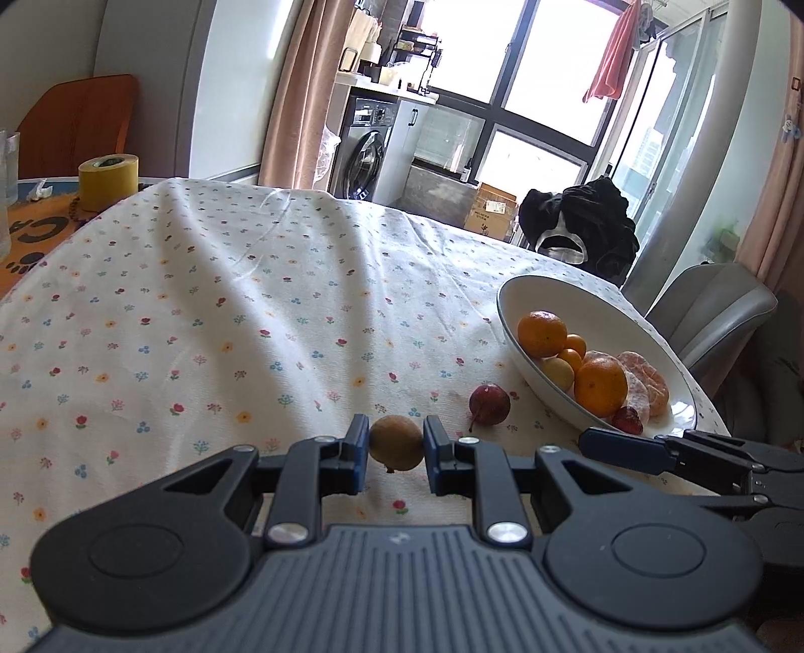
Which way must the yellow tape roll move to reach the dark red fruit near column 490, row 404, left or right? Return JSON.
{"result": "right"}
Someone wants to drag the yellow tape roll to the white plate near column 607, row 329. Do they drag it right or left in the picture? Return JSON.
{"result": "right"}
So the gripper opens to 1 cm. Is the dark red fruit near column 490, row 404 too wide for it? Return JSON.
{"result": true}
